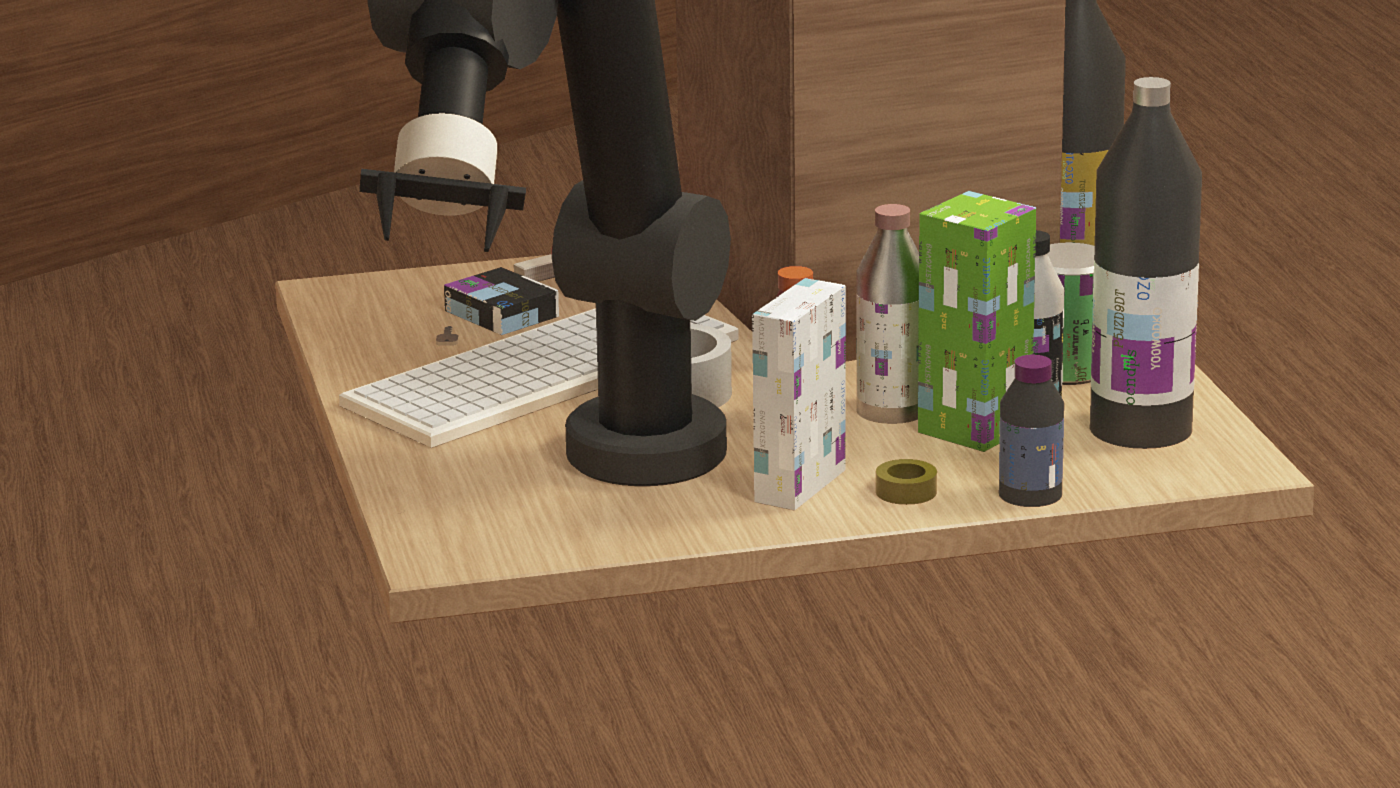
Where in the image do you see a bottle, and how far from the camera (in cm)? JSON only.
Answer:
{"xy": [1031, 436], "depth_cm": 295.5}

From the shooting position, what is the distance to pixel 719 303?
3.42 meters

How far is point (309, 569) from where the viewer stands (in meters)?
4.59

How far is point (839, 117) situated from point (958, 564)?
4.832 feet

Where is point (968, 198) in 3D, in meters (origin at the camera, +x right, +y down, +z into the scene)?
(0.228, -0.166, 3.080)

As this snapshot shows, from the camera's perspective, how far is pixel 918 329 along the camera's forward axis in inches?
122.86

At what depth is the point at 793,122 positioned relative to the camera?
3.18 meters

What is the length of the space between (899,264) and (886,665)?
4.252ft

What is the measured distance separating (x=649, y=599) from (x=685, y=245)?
1.58 m

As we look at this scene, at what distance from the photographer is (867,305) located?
3.11 m

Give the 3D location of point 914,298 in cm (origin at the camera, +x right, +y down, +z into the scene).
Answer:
(18.3, -8.2, 310.6)

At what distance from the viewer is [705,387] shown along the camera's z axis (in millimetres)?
3168

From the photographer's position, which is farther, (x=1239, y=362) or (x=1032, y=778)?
(x=1239, y=362)

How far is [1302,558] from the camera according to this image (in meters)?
4.57

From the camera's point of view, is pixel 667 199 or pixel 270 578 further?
pixel 270 578

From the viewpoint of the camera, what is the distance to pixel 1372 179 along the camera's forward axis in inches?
232.29

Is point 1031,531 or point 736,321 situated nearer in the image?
point 1031,531

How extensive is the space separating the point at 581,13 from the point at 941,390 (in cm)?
48.3
